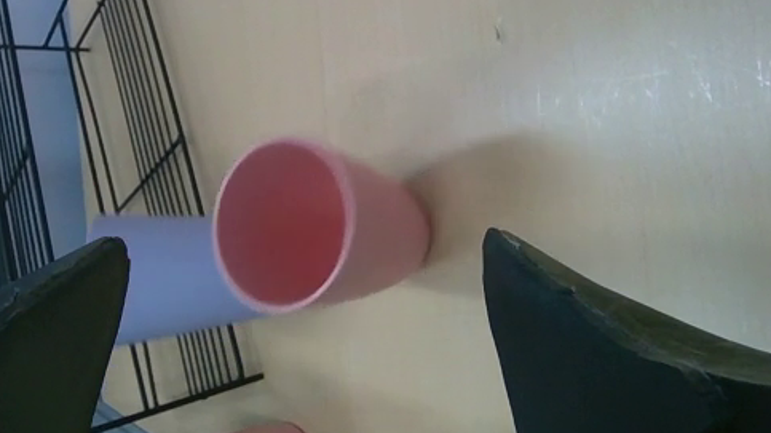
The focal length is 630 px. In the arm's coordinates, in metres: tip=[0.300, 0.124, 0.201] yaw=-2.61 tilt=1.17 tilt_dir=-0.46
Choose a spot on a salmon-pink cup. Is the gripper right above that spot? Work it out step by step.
Salmon-pink cup: at (313, 227)
Spot straight below the gripper: (652, 210)
Offset right in the picture ≈ -0.161 m
Offset up in the picture ≈ -0.013 m
Picture right, in the arm's axes = (cos(yaw), sin(yaw)) = (cos(-2.61), sin(-2.61)) = (-0.862, -0.507)
Picture up, in the arm's axes = (-sin(yaw), cos(yaw)) = (0.507, -0.862)
Move = offset right × picture right + offset up × picture up = -0.161 × (-0.862, -0.507) + (-0.013) × (0.507, -0.862) = (0.132, 0.093) m
New position = tip + move = (0.300, 0.124) + (0.132, 0.093) = (0.432, 0.217) m
Length of the move = √(0.132² + 0.093²) = 0.161 m
Lined up (within 0.02 m)? 0.161 ≥ 0.02, so no
